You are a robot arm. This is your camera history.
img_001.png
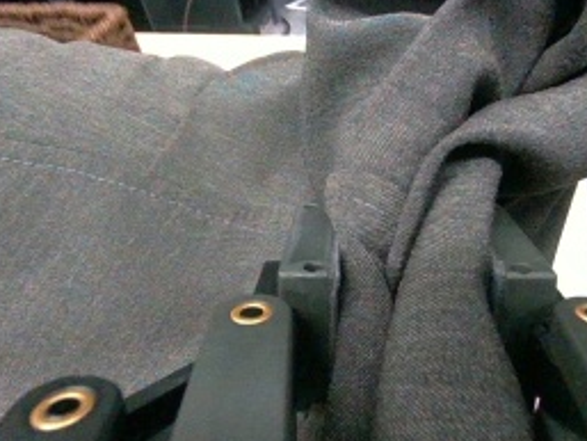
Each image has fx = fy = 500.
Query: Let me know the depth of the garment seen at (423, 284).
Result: 0.073 m
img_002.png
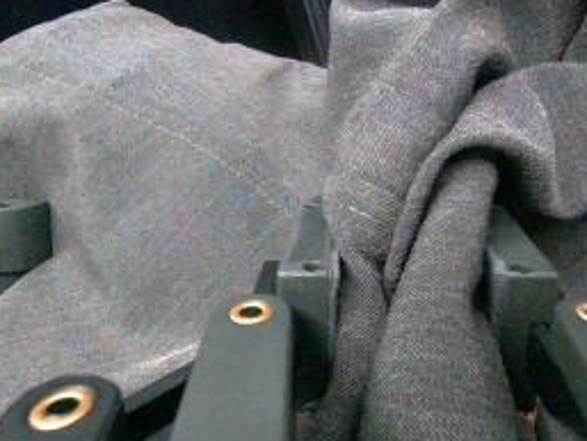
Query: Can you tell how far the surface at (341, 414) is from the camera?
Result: 0.074 m
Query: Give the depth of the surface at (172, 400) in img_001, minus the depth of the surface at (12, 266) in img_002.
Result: -0.087 m
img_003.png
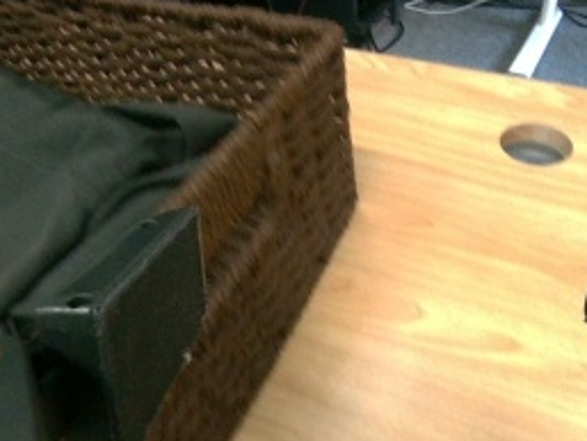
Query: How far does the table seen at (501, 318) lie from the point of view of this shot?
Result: 0.245 m
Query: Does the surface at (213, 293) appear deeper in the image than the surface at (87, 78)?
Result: nope
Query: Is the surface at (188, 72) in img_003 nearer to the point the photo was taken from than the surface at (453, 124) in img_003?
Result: yep
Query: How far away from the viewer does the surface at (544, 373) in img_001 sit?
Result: 0.067 m
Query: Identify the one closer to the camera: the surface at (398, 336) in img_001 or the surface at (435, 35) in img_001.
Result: the surface at (398, 336) in img_001
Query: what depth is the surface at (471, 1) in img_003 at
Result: 1.865 m
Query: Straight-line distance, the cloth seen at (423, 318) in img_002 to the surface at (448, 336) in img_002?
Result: 0.004 m
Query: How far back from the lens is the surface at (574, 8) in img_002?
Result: 0.092 m
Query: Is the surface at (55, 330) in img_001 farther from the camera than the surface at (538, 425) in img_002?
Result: yep
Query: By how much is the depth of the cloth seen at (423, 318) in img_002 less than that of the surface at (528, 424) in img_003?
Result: 0.138 m
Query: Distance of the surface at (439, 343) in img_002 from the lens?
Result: 0.068 m
